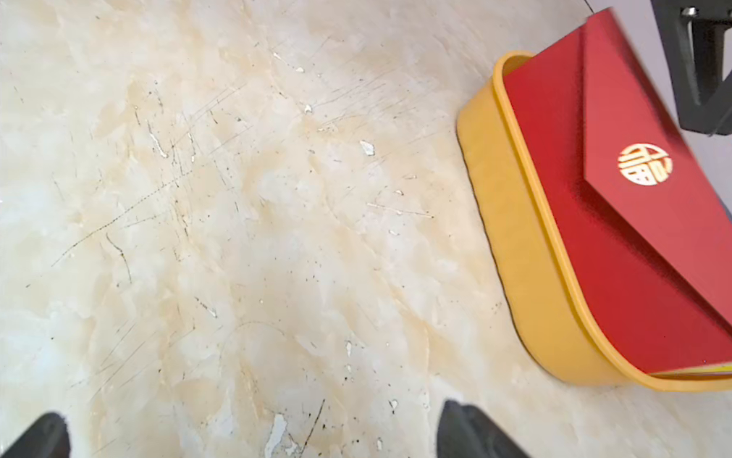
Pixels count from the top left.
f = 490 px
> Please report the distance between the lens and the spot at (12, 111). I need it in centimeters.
25
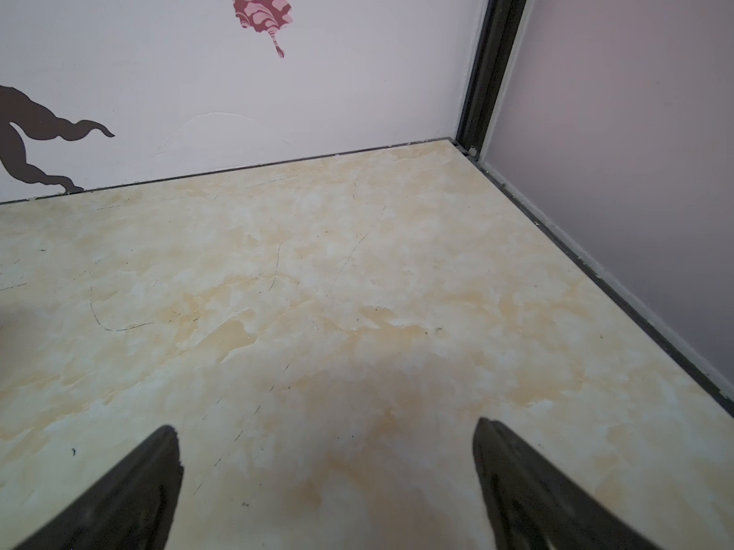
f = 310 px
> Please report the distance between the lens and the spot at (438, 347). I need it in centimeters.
23
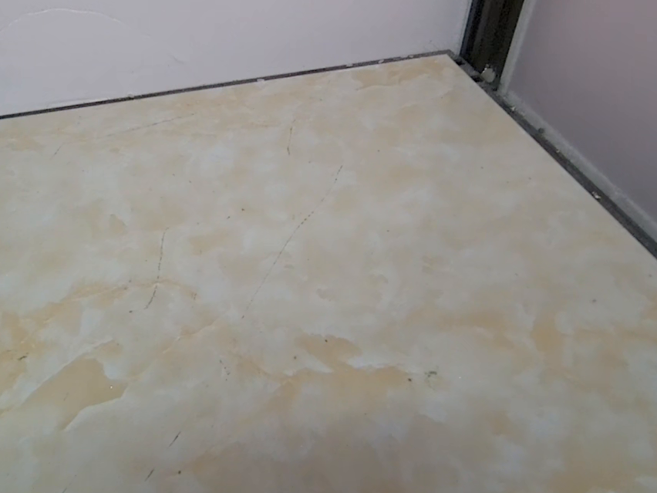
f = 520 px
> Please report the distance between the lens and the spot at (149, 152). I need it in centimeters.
35
